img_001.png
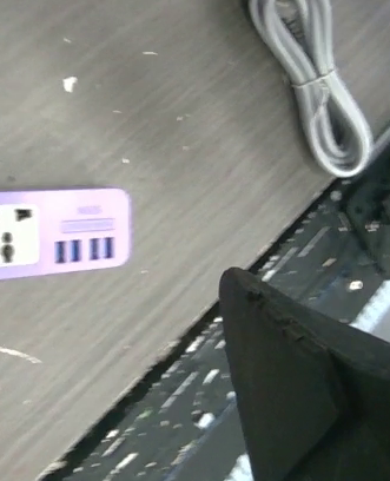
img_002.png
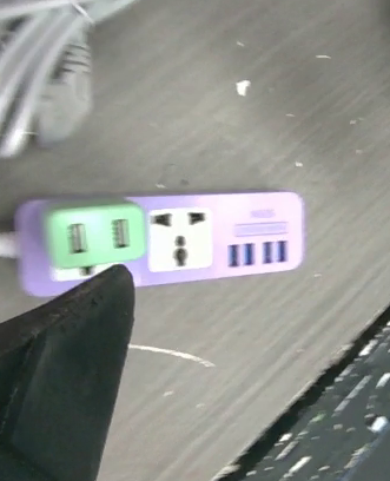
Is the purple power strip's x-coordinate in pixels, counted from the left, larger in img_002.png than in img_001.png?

yes

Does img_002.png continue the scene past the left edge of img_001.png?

yes

